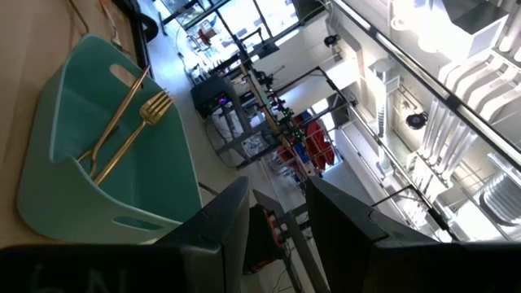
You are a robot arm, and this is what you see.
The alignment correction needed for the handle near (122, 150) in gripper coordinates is 15.6 centimetres to the left and 4.8 centimetres down.
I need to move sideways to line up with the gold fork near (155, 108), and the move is 14.6 centimetres to the left.
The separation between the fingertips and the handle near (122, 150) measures 23.2 centimetres.
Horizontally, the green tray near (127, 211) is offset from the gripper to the left.
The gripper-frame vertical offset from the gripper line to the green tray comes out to 5.3 centimetres down.
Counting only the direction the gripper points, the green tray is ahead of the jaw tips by 6.3 centimetres.
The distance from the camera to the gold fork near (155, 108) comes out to 34.3 centimetres.
